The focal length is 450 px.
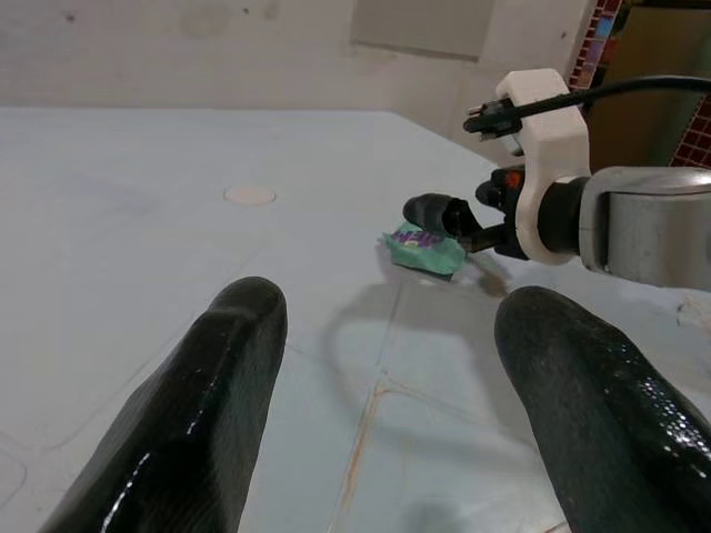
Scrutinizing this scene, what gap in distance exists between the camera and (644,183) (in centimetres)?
20.7

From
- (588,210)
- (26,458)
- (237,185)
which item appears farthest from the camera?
(237,185)

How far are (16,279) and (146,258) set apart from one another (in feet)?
0.24

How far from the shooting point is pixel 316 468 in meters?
0.17

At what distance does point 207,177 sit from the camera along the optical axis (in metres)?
0.45

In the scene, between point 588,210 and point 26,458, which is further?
point 588,210

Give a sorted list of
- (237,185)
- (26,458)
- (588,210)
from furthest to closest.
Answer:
(237,185), (588,210), (26,458)

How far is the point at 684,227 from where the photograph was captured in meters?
0.20

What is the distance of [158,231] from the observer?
1.110 feet

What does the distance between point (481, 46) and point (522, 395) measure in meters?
0.97

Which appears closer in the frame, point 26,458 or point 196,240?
point 26,458

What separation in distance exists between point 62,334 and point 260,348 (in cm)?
19.7

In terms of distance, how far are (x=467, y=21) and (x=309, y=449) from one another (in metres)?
0.91

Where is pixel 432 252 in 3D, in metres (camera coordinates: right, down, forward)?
(0.057, -0.010, 0.345)

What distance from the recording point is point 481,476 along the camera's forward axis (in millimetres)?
180

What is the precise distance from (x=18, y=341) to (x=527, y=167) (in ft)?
0.97

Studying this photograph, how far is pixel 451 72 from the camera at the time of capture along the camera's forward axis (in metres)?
0.91

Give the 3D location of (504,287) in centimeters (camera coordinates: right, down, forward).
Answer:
(10.2, 1.5, 31.2)

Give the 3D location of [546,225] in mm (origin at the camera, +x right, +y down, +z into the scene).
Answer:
(113, -24, 270)

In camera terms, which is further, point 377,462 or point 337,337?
point 337,337

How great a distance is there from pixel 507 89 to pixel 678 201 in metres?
0.12

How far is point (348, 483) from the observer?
6.71 inches

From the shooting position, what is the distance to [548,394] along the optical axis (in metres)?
0.08
